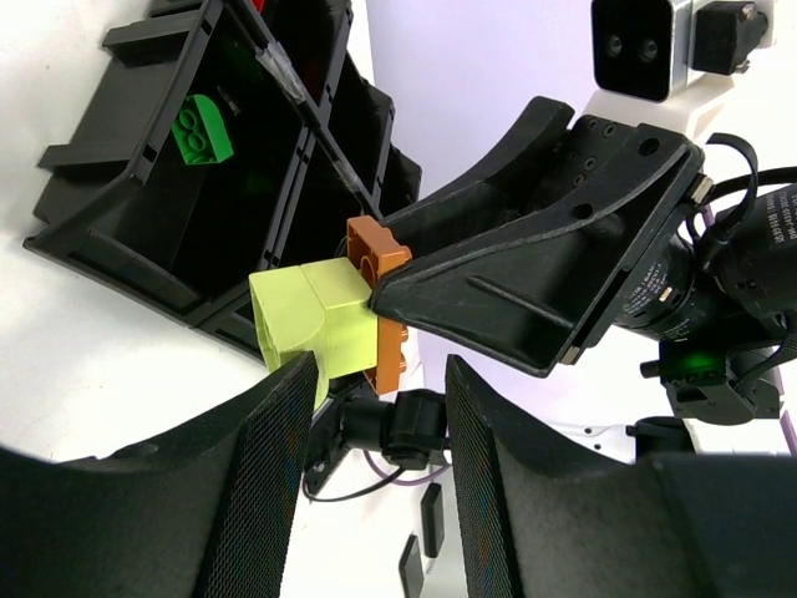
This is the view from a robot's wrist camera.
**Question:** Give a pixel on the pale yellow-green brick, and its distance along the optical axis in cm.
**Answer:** <305, 322>, 16.0 cm

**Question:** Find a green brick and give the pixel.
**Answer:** <202, 130>

